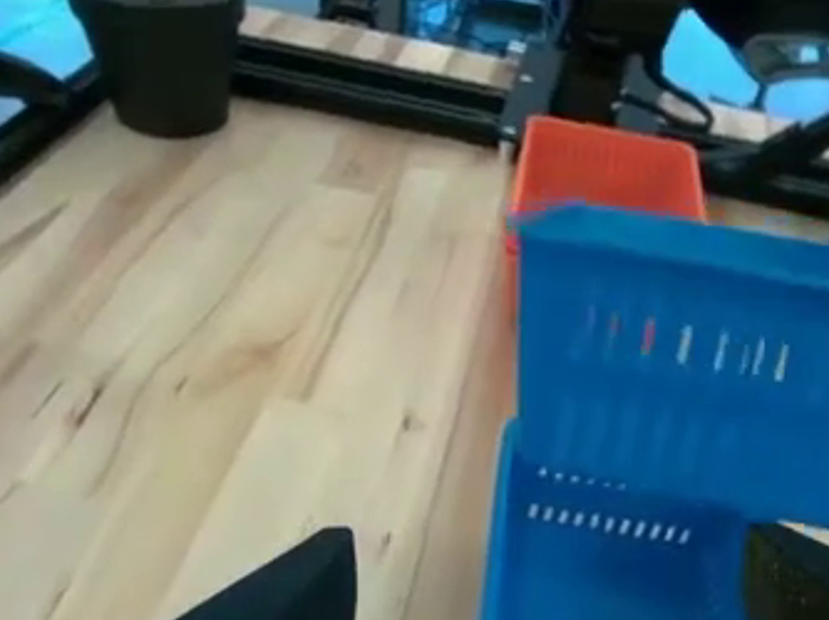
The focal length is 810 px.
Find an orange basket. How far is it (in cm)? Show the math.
Pixel: (591, 164)
Opposite edges: (520, 167), (699, 169)
Apparent span = sqrt((699 - 520)^2 + (169 - 167)^2) = 179 px
Physical span: about 11.6 cm
Distance = focal length * physical span / apparent span = 810 * 11.6 / 179 = 52.5 cm
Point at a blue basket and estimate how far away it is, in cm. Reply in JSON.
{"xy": [768, 388], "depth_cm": 16.8}
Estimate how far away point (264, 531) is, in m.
0.362
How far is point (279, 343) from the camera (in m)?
0.451
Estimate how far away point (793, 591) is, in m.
0.092
